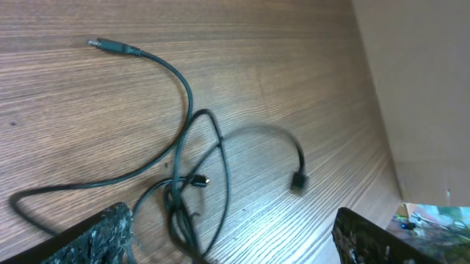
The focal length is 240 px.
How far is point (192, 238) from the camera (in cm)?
29.3
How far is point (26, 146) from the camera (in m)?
0.210
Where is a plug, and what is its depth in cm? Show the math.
Position in the image: (299, 178)
Endpoints: (296, 192), (301, 173)
Size in pixels = sqrt((301 - 296)^2 + (192 - 173)^2) = 20 px
Physical size ≈ 3.8 cm
Depth = focal length * physical size / size in pixels = 240 * 3.8 / 20 = 45.6 cm
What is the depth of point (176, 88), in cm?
30.6
